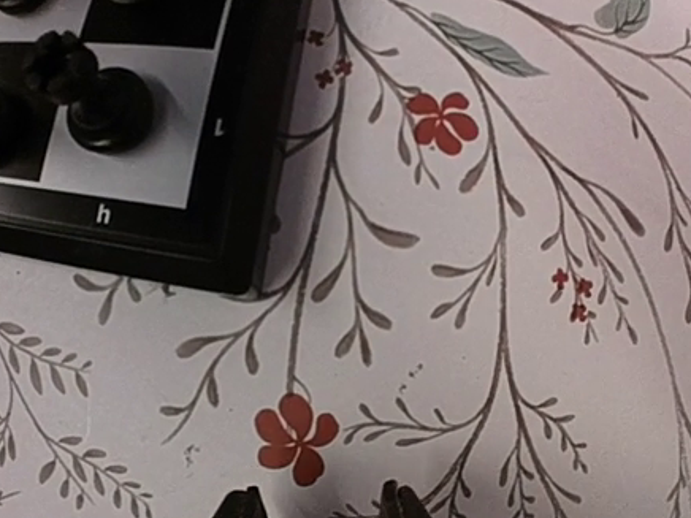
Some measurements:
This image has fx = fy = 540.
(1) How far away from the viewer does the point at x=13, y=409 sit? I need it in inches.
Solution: 4 inches.
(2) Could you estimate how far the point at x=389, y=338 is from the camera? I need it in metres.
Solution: 0.11 metres.
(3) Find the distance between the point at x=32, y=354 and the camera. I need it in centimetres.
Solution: 11 centimetres.
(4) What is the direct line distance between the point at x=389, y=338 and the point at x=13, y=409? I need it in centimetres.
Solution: 9 centimetres.
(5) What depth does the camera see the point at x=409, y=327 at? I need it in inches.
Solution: 4 inches.
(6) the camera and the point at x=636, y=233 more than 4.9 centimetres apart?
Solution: Yes.
